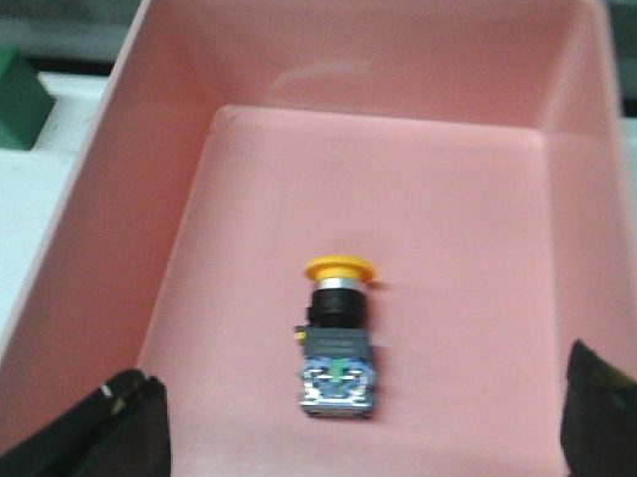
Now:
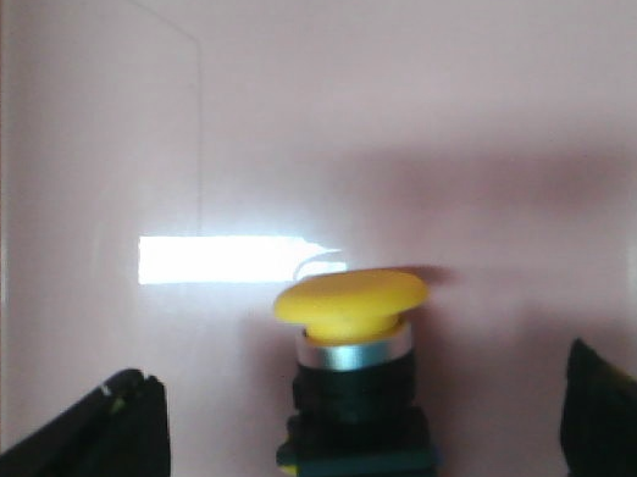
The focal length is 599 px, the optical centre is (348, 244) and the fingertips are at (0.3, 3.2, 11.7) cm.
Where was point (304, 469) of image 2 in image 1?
[309, 331]
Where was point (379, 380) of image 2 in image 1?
[349, 297]
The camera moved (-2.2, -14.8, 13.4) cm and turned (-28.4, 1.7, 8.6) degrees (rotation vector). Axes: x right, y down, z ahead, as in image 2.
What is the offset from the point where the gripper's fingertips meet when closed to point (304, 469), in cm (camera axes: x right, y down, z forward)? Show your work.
Match in image 1: (309, 331)
Lens distortion: small
Corrected for the turn = (309, 331) rotated by (28.4, -1.7, -8.6) degrees = (279, 32)
Shift in y = 32 - 469 = -437 px
Pixels from centre = 32 - 244 = -212 px
Depth = (focal length * move down - pixels from centre * move ahead) / shift = (599 * (-14.8) - (-212) * 13.4) / (-437) = (-8865.2 - (-2840.8)) / (-437) = -6024.4 / (-437) = 13.8 cm
Right of the camera = (x - centre x) * depth / focal length = (304 - 348) * 13.8 / 599 = -1.0 cm
Down from the camera = (y - centre y) * depth / focal length = (469 - 244) * 13.8 / 599 = 5.2 cm
From the fingertips = (right, down, depth) - fingertips = (-1.0, 5.2, 13.8) - (0.3, 3.2, 11.7) = (-1.3, 2.0, 2.1) cm
Between the fingers? no
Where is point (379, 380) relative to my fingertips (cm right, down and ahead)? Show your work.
Match in image 1: (349, 297)
Lens distortion: small
Corrected for the turn = (349, 297) rotated by (28.4, -1.7, -8.6) degrees = (315, -13)
Shift in y = -13 - 380 = -393 px
Pixels from centre = -13 - 244 = -257 px
Depth = (focal length * move down - pixels from centre * move ahead) / shift = (599 * (-14.8) - (-257) * 13.4) / (-393) = (-8865.2 - (-3443.8)) / (-393) = -5421.4 / (-393) = 13.8 cm
Right of the camera = (x - centre x) * depth / focal length = (379 - 348) * 13.8 / 599 = 0.7 cm
Down from the camera = (y - centre y) * depth / focal length = (380 - 244) * 13.8 / 599 = 3.1 cm
From the fingertips = (right, down, depth) - fingertips = (0.7, 3.1, 13.8) - (0.3, 3.2, 11.7) = (0.4, -0.1, 2.1) cm
Between the fingers? no
